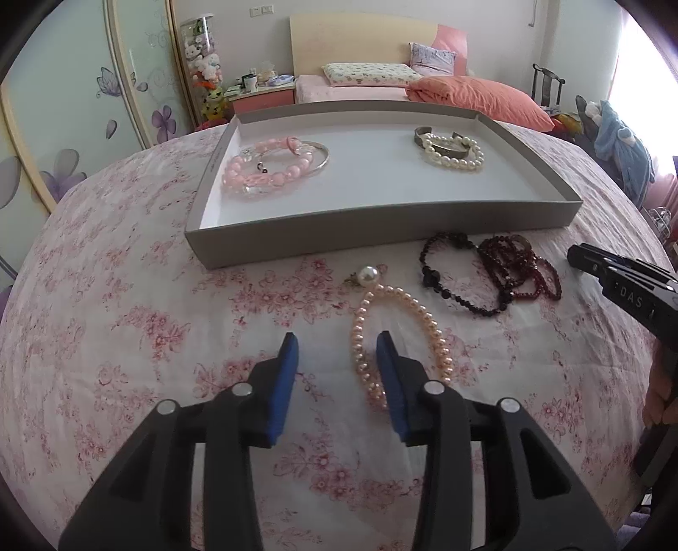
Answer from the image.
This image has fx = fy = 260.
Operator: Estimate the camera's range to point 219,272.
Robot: approximately 15.5 cm
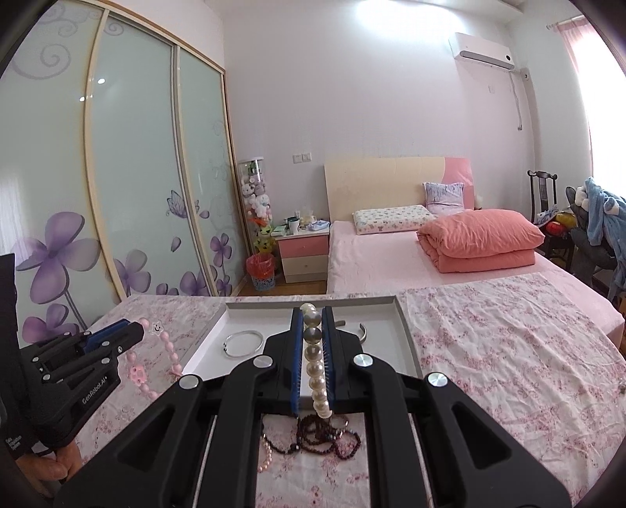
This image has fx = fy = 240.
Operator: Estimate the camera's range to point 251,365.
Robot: approximately 7.5 cm
